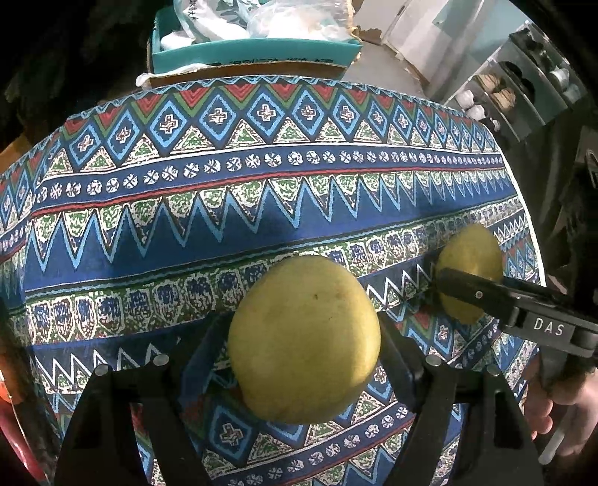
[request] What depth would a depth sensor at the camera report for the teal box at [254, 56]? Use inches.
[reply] around 9.4 inches
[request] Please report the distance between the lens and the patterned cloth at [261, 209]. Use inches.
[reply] around 5.6 inches
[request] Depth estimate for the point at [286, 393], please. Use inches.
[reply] around 3.1 inches
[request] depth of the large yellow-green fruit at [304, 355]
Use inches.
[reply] around 3.2 inches
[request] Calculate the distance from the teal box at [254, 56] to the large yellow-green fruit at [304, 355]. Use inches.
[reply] around 14.4 inches
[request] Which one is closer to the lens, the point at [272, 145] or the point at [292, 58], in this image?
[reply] the point at [272, 145]
